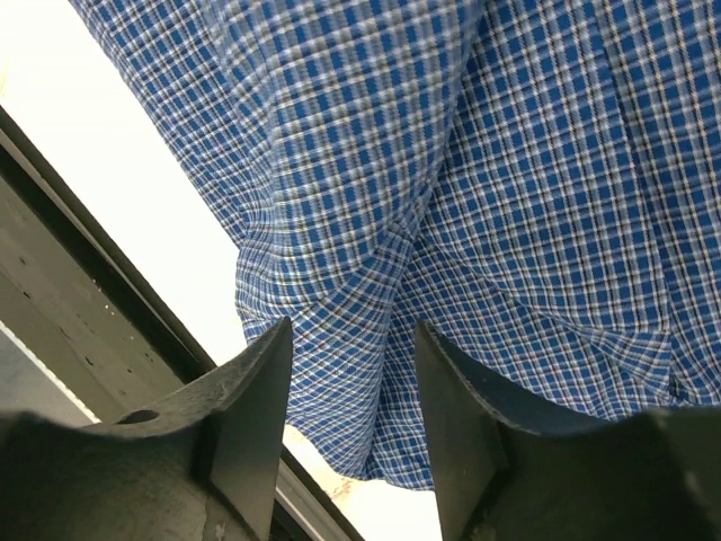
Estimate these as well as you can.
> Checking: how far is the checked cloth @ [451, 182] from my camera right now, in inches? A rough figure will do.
6 inches
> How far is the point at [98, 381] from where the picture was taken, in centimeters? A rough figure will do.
33 centimeters
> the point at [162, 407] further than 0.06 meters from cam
yes
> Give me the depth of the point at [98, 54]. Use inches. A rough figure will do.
8 inches
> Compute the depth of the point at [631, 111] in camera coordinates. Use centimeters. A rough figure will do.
14 centimeters
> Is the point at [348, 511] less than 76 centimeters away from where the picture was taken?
yes
